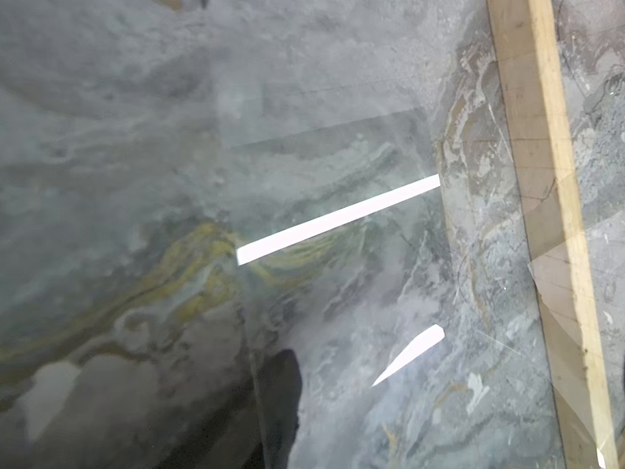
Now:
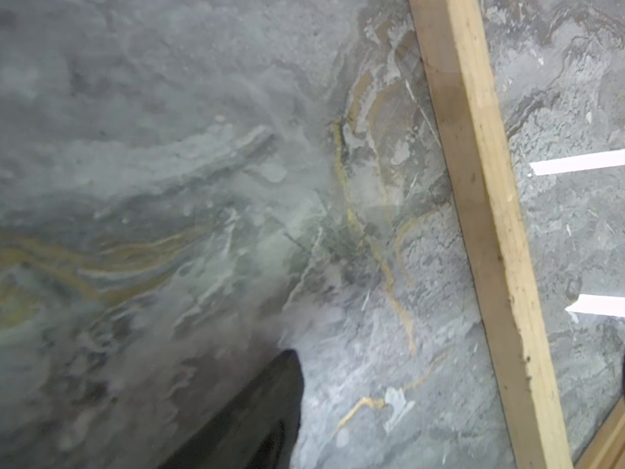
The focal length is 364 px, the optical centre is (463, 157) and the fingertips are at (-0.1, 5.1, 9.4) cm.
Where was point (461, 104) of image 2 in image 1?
[541, 127]
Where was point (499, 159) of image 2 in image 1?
[568, 175]
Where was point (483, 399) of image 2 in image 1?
[540, 388]
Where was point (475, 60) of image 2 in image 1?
[553, 90]
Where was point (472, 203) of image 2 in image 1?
[541, 212]
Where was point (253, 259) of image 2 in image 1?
[378, 256]
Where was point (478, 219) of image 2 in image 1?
[547, 227]
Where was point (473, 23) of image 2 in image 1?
[552, 58]
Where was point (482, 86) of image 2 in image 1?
[558, 112]
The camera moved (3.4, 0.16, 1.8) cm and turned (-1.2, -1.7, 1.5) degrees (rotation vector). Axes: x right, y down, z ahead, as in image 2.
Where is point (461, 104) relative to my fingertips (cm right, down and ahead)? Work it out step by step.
Match in image 1: (541, 127)
Lens distortion: small
With the camera's turn undone = (541, 127) rotated by (1.2, 1.7, -1.5) degrees = (552, 117)
Shift in x = 552 − 461 = 91 px
Pixels from centre = 552 − 463 = 89 px
Depth = (focal length × move right − pixels from centre × move ahead) / shift = (364 × 3.4 − 89 × 1.8) / 91 = (1237.6 − 160.2) / 91 = 1077.4 / 91 = 11.8 cm
Right of the camera = (x − centre x) × depth / focal length = (461 − 463) × 11.8 / 364 = -0.1 cm
Down from the camera = (y − centre y) × depth / focal length = (104 − 157) × 11.8 / 364 = -1.7 cm
From the fingertips = (right, down, depth) − fingertips = (-0.1, -1.7, 11.8) − (-0.1, 5.1, 9.4) = (0.0, -6.8, 2.4) cm
If I closed now, would that point be between the fingertips? no
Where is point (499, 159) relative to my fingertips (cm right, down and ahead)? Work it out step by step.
Match in image 1: (568, 175)
Lens distortion: small
With the camera's turn undone = (568, 175) rotated by (1.2, 1.7, -1.5) degrees = (580, 165)
Shift in x = 580 − 499 = 81 px
Pixels from centre = 580 − 463 = 117 px
Depth = (focal length × move right − pixels from centre × move ahead) / shift = (364 × 3.4 − 117 × 1.8) / 81 = (1237.6 − 210.6) / 81 = 1027 / 81 = 12.7 cm
Right of the camera = (x − centre x) × depth / focal length = (499 − 463) × 12.7 / 364 = 1.3 cm
Down from the camera = (y − centre y) × depth / focal length = (159 − 157) × 12.7 / 364 = 0.1 cm
From the fingertips = (right, down, depth) − fingertips = (1.3, 0.1, 12.7) − (-0.1, 5.1, 9.4) = (1.4, -5.0, 3.3) cm
If I closed now, would that point be between the fingertips? no
